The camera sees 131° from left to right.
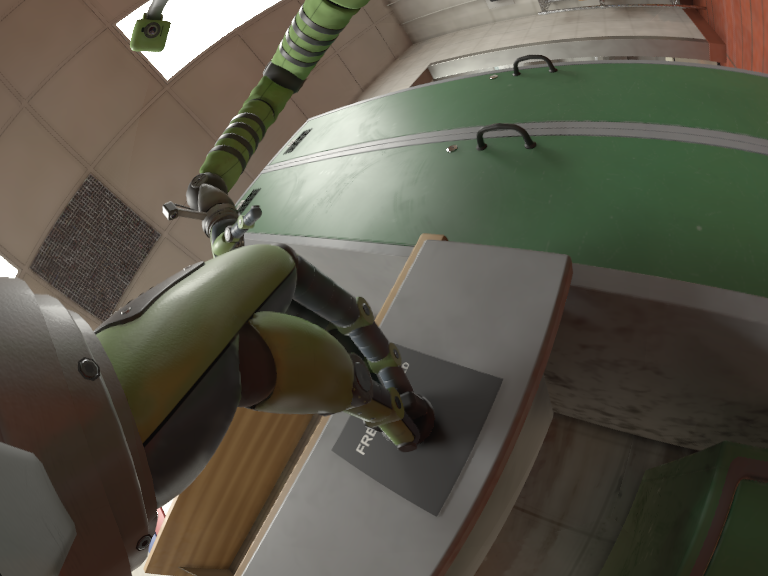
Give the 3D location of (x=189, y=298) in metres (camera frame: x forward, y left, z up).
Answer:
(0.068, 0.044, -0.002)

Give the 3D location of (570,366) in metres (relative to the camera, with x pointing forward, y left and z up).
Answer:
(0.384, -0.242, -0.102)

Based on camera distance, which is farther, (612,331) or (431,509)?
(612,331)

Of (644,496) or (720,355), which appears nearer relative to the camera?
(720,355)

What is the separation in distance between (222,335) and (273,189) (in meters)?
0.947

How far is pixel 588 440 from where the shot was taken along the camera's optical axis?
22.28 inches

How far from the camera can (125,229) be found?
57.33 inches

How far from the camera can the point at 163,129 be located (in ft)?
4.924

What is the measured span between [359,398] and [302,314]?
59 millimetres

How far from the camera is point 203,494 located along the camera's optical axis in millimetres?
702

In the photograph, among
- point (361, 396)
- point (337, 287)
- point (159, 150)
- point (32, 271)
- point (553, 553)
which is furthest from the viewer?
point (159, 150)

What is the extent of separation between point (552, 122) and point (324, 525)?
62.4cm

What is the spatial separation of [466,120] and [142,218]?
1.780 metres

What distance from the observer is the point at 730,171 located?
0.257 meters

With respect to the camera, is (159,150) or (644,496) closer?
(644,496)

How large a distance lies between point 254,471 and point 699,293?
1.037 metres

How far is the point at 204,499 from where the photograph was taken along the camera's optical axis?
0.704 metres

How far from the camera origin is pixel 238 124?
0.560m

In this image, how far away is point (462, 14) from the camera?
2336 millimetres

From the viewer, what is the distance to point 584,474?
0.531 metres

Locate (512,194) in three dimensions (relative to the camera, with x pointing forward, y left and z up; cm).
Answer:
(43.9, -18.1, 13.2)

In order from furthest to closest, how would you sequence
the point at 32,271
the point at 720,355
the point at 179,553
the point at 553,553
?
the point at 32,271, the point at 179,553, the point at 553,553, the point at 720,355

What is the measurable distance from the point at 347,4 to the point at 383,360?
0.584 meters
